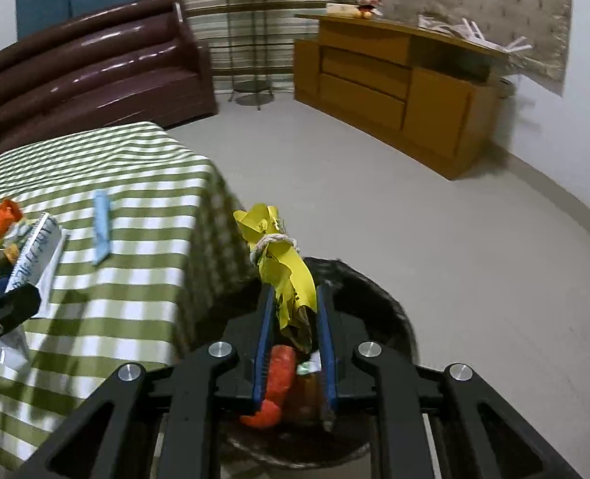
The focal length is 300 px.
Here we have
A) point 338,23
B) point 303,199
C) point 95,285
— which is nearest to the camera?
point 95,285

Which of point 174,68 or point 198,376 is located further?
point 174,68

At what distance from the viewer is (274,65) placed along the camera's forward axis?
2.00 m

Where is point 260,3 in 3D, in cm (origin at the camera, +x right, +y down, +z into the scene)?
(-25.3, -167.3, 161.2)

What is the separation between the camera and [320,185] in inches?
50.29

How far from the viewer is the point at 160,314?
0.553 ft

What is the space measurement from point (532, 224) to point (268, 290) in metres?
1.51

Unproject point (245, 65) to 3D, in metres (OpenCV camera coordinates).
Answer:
(-0.378, -1.308, 1.938)

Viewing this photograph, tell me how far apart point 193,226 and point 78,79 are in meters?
2.15

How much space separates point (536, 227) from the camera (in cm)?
107.8

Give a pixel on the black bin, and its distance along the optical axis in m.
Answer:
[372, 309], 0.314 m

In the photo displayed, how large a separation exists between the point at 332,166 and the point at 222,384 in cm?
139.0

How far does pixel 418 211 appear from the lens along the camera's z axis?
1.16 metres

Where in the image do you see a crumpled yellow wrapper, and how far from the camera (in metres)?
(282,265), 0.131 metres

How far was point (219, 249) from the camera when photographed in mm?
350

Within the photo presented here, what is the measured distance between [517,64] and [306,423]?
178.6 centimetres

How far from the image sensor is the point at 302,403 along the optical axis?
0.913 feet

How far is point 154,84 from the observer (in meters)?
1.54

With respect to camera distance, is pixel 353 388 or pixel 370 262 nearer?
pixel 353 388
